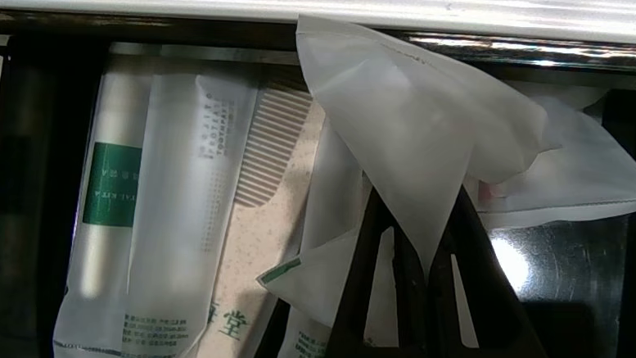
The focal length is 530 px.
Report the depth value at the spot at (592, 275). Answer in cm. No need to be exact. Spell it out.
Sixteen centimetres.

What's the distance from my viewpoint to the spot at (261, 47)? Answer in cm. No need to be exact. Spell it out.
Fourteen centimetres.

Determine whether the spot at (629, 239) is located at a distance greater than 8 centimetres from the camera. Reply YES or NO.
YES.

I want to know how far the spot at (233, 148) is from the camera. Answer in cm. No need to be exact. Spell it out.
Eighteen centimetres.

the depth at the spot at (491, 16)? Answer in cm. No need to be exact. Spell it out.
Thirteen centimetres.

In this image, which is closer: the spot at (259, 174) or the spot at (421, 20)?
The spot at (421, 20).

